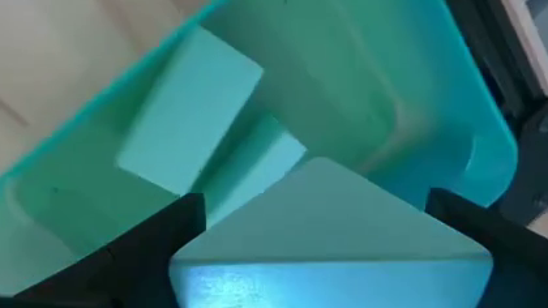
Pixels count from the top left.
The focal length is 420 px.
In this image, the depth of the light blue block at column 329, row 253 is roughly 77 mm.
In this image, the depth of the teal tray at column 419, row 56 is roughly 215 mm.
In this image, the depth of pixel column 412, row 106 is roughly 225 mm.
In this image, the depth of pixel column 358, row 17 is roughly 201 mm.
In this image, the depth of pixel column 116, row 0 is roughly 170 mm.
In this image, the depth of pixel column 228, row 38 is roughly 187 mm.
